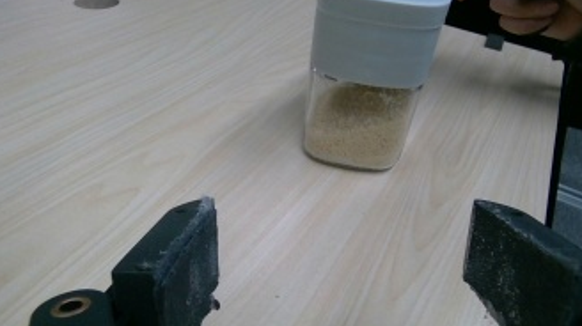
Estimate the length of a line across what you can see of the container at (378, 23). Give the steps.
Physical size ~ 6.9 cm
Opposite edges: (311, 70), (424, 80)
Apparent size = sqrt((424 - 311)**2 + (80 - 70)**2) = 113 px
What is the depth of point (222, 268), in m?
0.206
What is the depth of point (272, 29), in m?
0.442
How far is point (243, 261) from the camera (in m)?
0.211
